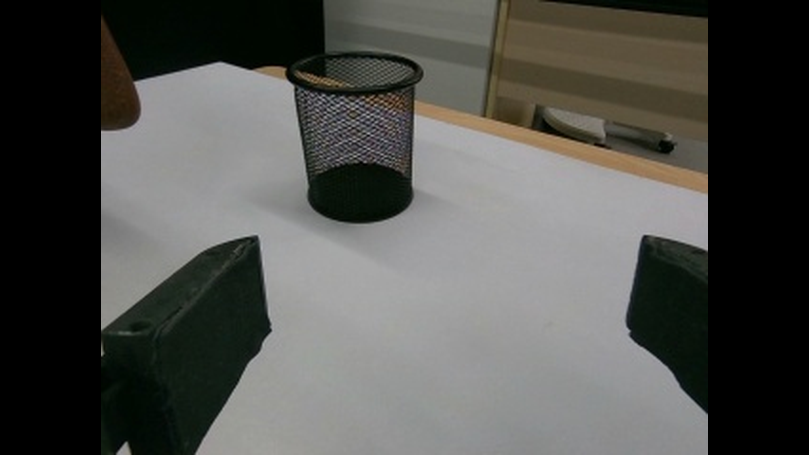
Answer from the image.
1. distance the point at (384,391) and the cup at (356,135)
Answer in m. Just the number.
0.154
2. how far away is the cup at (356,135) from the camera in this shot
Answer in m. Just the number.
0.262
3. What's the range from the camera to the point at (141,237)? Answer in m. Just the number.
0.279
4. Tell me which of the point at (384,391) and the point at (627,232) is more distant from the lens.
point at (627,232)
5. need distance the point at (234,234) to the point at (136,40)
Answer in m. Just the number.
1.042
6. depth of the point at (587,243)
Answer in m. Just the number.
0.288
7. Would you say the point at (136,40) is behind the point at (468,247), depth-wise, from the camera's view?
yes
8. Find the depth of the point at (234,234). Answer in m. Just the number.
0.285
